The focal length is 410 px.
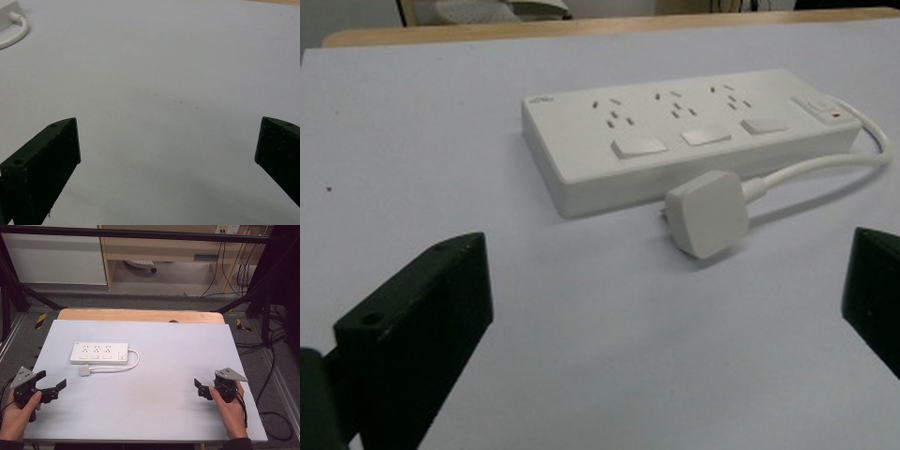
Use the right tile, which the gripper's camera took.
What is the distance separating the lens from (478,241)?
0.309 ft

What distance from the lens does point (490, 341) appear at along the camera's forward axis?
167mm

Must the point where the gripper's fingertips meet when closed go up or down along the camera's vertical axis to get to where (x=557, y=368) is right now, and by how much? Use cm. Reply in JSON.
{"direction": "down", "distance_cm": 4.9}

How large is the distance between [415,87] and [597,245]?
198 millimetres

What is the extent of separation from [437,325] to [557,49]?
1.106ft

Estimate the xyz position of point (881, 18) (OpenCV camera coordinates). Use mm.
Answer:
(410, -301, 562)

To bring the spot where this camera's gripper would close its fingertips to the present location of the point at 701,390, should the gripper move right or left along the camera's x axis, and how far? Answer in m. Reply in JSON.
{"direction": "right", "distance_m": 0.023}

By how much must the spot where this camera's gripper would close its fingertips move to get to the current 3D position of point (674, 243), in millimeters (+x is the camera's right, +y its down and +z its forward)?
(22, 2, 97)

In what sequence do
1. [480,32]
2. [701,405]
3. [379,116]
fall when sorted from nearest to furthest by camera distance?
[701,405] → [379,116] → [480,32]

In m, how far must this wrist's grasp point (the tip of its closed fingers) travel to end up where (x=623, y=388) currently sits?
0.071

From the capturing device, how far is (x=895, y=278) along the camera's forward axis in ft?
0.252

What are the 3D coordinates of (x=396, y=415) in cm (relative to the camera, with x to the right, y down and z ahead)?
(-3.3, 3.1, 6.7)

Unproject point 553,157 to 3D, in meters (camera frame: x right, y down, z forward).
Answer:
(-0.024, -0.035, 0.215)

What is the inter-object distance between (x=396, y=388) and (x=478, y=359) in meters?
0.099

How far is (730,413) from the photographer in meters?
0.150

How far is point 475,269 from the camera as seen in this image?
0.093 metres

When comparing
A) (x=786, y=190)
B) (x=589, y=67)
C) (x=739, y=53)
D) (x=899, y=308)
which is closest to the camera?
(x=899, y=308)

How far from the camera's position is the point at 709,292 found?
190 millimetres

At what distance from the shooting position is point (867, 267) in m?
0.085

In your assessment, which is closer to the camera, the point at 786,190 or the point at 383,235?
the point at 383,235

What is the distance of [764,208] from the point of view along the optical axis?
233mm

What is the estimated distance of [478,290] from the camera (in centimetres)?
9.4

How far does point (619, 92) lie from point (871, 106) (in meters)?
0.231

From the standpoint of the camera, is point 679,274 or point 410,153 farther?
point 410,153

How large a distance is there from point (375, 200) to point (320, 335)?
0.079 metres

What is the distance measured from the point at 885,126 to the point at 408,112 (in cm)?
35.9
